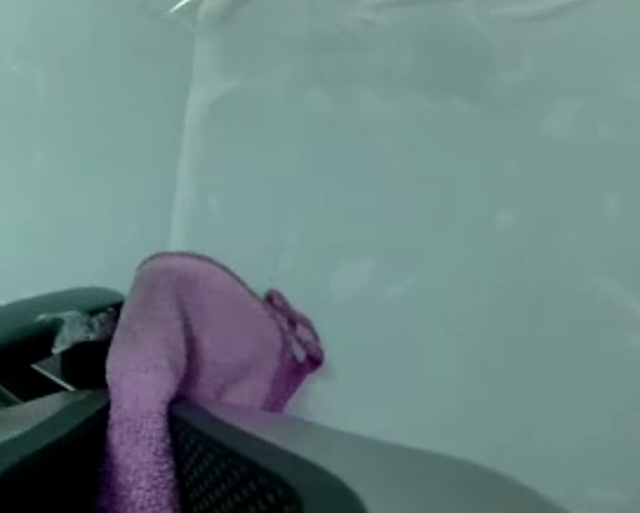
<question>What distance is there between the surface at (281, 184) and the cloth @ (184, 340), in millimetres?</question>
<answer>69</answer>
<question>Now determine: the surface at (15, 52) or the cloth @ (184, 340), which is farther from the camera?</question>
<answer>surface at (15, 52)</answer>
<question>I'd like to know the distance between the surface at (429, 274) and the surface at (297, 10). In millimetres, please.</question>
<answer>111</answer>
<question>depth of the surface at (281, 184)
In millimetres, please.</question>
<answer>139</answer>
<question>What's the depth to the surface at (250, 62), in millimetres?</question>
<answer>131</answer>
